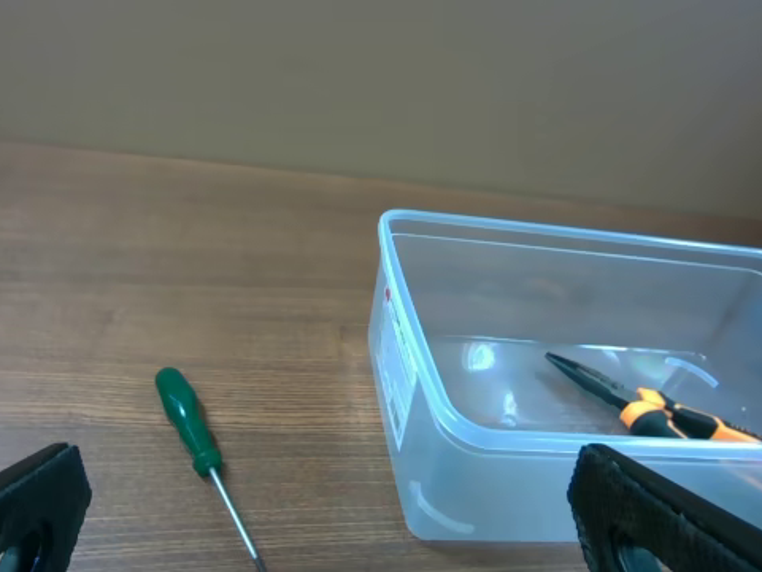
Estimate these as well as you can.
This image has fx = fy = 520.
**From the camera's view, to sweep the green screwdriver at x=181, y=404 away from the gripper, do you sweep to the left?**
yes

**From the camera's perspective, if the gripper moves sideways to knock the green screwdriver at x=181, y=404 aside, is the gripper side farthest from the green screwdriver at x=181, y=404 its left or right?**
right

